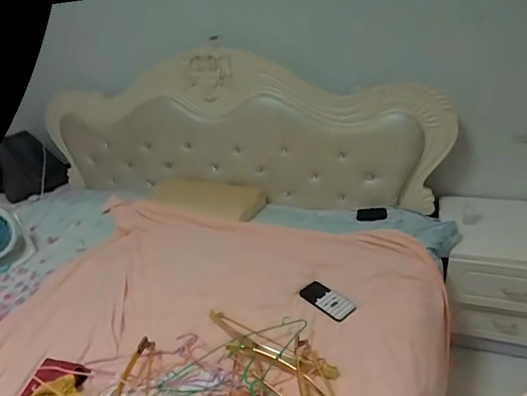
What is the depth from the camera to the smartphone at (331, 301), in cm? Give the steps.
Edge pixels: (306, 285), (349, 315)
Actual size parallel to the image plane ≈ 15.0 cm
Size in pixels = sqrt((349 - 306)^2 + (315 - 285)^2) = 52 px
Focal length ≈ 420 px
Depth = focal length * actual size / size in pixels = 420 * 15.0 / 52 = 121.2 cm
